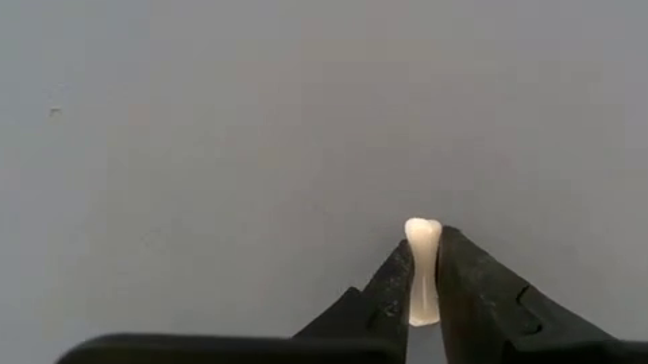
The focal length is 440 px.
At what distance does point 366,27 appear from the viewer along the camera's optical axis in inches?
4.38

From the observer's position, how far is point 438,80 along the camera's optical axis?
10.6cm

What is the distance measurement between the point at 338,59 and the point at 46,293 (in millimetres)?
89

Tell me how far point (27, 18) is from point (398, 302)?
12.3cm

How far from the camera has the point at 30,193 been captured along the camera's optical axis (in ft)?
0.374

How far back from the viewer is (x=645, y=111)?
9.9cm

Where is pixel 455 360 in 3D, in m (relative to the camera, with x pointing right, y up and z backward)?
(0.024, -0.032, -0.077)

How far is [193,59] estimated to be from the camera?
0.378 ft

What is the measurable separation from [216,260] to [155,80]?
4.9cm

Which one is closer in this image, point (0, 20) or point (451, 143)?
point (451, 143)

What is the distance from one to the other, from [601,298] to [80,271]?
121 mm

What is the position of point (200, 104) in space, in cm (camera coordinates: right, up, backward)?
(-3.0, 1.9, -11.3)

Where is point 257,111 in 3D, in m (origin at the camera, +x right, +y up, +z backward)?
(-0.016, 0.018, -0.111)

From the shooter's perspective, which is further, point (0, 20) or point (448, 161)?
point (0, 20)

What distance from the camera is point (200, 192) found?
109 millimetres

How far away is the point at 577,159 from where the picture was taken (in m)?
0.099

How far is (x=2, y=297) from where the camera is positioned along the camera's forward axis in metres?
0.110

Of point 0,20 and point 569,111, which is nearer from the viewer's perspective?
point 569,111

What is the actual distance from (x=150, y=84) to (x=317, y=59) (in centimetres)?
4.3

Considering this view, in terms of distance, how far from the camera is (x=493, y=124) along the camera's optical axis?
0.337ft

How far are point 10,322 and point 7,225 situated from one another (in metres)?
0.023
